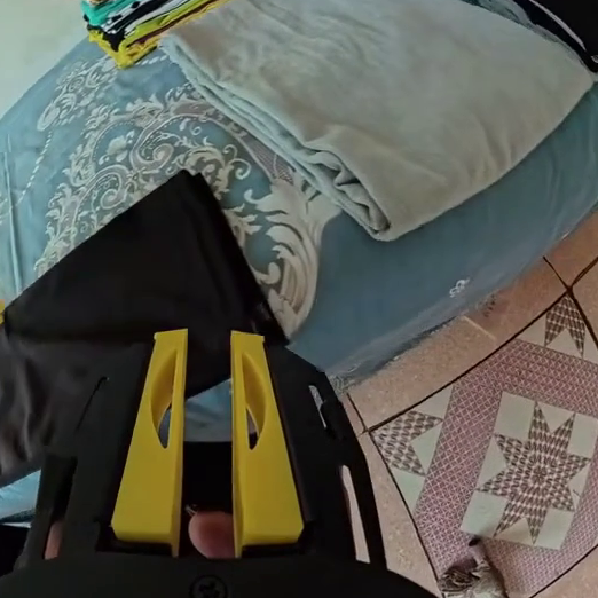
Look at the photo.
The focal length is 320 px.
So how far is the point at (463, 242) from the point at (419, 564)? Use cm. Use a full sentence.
The point at (463, 242) and the point at (419, 564) sit about 92.7 cm from each other.

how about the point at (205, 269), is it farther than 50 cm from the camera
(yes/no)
No

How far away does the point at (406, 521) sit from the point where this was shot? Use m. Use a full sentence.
The camera is separated from the point at (406, 521) by 0.769 m.

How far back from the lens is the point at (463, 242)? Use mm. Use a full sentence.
In this image, the depth of the point at (463, 242) is roughly 306 mm.

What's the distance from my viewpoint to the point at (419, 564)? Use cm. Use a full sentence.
The camera sees the point at (419, 564) at a depth of 72.4 cm.

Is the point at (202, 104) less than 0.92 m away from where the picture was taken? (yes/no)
Yes

